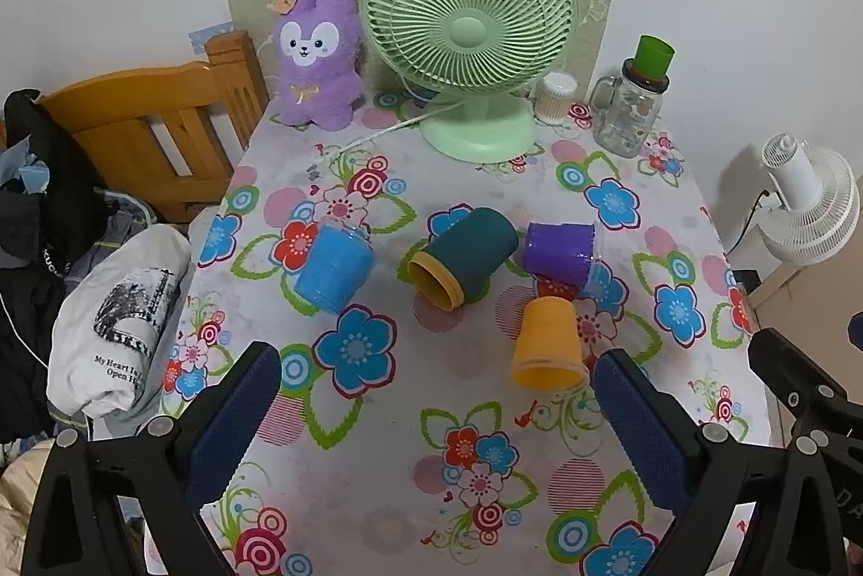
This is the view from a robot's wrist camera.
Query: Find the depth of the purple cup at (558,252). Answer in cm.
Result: 38.5
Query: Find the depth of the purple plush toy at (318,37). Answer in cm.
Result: 47.4
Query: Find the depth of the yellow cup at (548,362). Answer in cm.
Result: 30.2
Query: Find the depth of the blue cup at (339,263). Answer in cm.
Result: 37.1
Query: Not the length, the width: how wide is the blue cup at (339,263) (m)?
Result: 0.063
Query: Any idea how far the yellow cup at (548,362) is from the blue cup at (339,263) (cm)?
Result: 21.7
